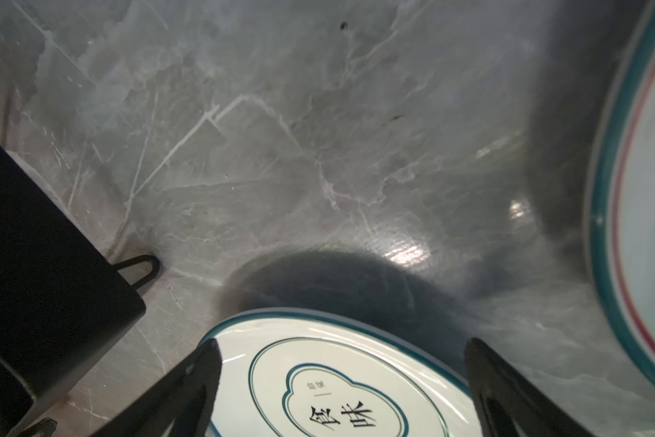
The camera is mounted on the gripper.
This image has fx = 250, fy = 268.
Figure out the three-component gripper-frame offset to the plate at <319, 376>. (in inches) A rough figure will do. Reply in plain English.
0 in left, 2 in down and 1 in forward to reach the plate at <319, 376>.

